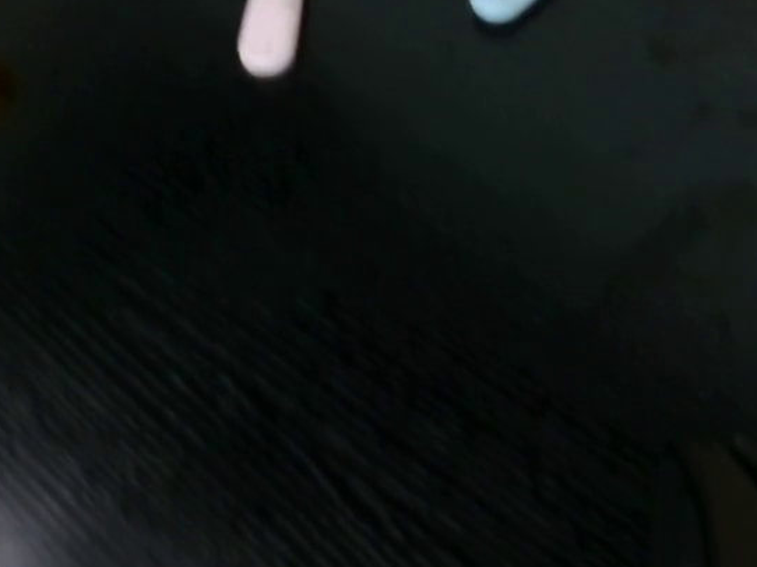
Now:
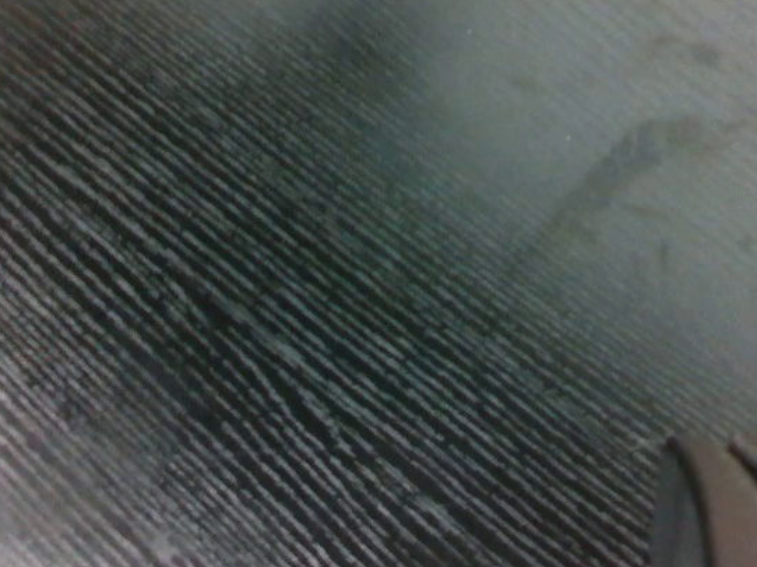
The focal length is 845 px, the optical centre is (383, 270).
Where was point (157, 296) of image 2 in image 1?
[212, 399]
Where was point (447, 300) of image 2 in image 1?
[499, 388]
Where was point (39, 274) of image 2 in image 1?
[102, 384]
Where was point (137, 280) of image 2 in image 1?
[193, 384]
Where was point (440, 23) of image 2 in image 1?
[476, 110]
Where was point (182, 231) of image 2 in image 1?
[234, 333]
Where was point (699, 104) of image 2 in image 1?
[751, 168]
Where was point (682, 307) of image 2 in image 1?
[751, 383]
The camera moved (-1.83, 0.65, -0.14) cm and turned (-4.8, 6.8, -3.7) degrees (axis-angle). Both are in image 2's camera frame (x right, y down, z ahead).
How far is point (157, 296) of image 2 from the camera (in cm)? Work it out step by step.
Match in image 1: (212, 399)
Lens distortion: small
With the camera's turn undone = (212, 399) rotated by (4.8, -6.8, 3.7) degrees = (101, 315)
Disparity in x = 101 − 157 = -56 px
Pixels from centre = 101 − 383 = -282 px
Depth = (focal length × move right − pixels from centre × move ahead) / disparity = (845 × (-1.83) − (-282) × (-0.14)) / (-56) = (-1546.35 − 39.48) / (-56) = -1585.83 / (-56) = 28.3 cm
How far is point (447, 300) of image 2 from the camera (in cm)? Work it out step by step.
Match in image 1: (499, 388)
Lens distortion: small
With the camera's turn undone = (499, 388) rotated by (4.8, -6.8, 3.7) degrees = (392, 320)
Disparity in x = 392 − 447 = -55 px
Pixels from centre = 392 − 383 = 9 px
Depth = (focal length × move right − pixels from centre × move ahead) / disparity = (845 × (-1.83) − 9 × (-0.14)) / (-55) = (-1546.35 − (-1.26)) / (-55) = -1545.09 / (-55) = 28.1 cm
